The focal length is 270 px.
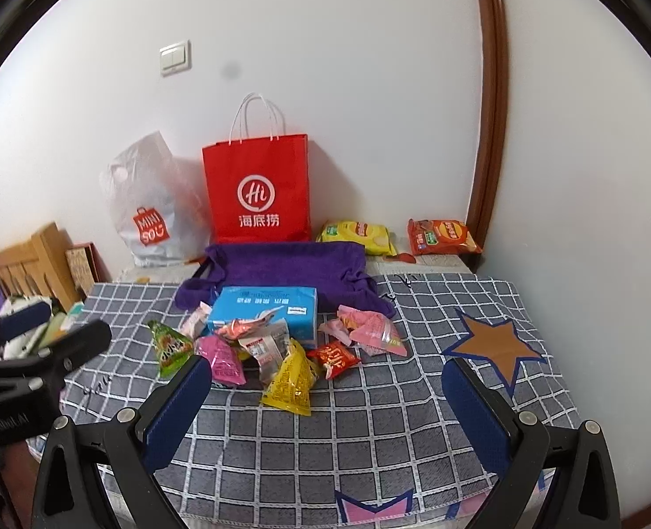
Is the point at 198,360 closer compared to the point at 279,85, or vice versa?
the point at 198,360

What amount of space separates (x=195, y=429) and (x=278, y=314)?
0.625 feet

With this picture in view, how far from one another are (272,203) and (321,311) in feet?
0.900

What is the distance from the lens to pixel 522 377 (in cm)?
29.7

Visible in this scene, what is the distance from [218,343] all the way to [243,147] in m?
0.403

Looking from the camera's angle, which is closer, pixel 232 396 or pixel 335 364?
pixel 232 396

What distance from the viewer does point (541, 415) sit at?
238 millimetres

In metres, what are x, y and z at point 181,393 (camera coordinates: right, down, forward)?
(-0.050, 0.044, 0.077)

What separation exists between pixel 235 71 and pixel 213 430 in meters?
0.704

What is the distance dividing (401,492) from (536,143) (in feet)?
2.215

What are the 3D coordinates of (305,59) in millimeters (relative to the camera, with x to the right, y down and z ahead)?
(-47, -478, 498)

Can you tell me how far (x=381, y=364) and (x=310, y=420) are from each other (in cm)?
13.3

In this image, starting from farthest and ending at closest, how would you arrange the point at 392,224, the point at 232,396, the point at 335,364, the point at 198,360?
the point at 392,224
the point at 335,364
the point at 232,396
the point at 198,360

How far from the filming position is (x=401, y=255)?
0.650 m

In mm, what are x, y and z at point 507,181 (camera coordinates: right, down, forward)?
(461, -219, 557)

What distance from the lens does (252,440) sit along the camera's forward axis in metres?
0.247

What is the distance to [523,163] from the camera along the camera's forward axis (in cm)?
48.2

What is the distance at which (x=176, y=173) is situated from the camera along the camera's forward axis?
1.779 ft

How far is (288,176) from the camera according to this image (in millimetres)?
552

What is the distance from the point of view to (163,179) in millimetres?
504

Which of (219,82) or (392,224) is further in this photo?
(392,224)

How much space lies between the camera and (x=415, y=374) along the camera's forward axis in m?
0.333

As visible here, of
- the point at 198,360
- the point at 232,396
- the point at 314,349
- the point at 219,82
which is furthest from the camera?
the point at 219,82
